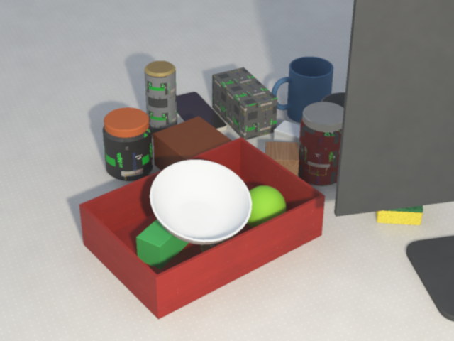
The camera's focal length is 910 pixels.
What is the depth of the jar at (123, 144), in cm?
147.1
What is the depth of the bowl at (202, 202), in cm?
131.5
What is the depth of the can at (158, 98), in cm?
154.7
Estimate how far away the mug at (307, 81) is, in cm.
166.1
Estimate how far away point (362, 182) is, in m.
1.159
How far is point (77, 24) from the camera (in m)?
1.972
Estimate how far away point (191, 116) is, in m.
1.646
